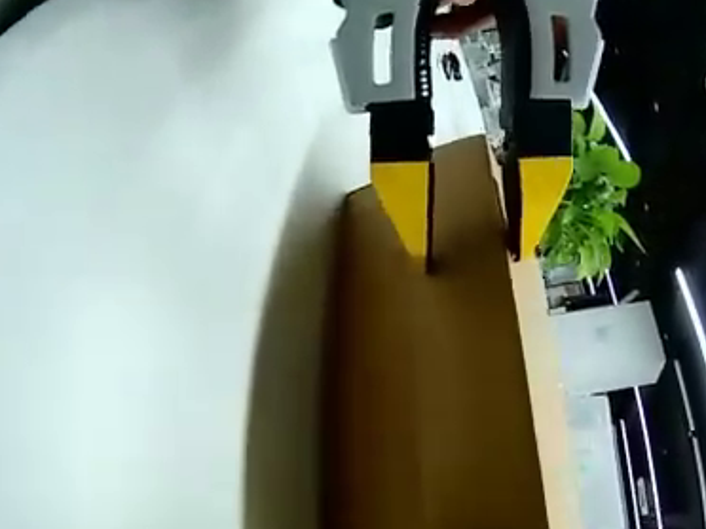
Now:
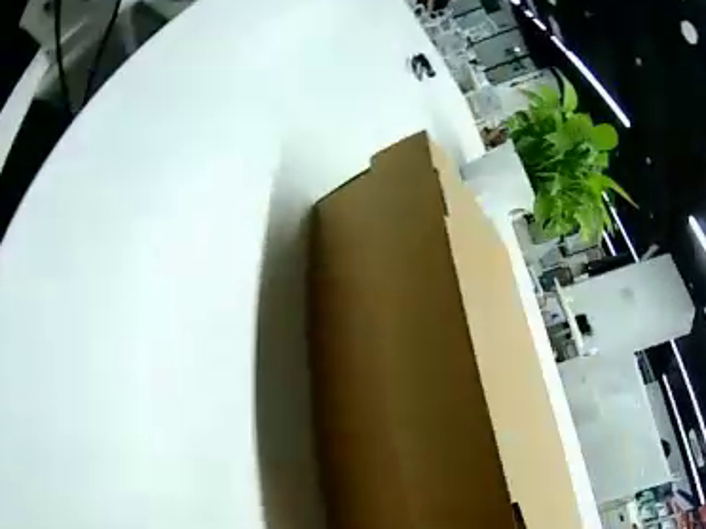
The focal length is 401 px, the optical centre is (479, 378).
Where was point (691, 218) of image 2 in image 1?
[678, 271]
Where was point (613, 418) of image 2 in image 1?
[576, 460]
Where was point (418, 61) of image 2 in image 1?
[448, 60]
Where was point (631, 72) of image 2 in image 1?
[645, 117]
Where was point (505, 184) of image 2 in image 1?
hidden
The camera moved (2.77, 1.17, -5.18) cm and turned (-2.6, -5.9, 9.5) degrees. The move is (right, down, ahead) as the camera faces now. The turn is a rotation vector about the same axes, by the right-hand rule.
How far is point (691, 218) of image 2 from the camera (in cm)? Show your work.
Same point in image 1: (678, 271)
Lens distortion: too large to triangulate
Depth by eye ~ 378.8 cm
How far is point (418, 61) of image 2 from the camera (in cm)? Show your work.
Same point in image 1: (448, 60)
Lens distortion: too large to triangulate
Depth by eye ~ 72.7 cm
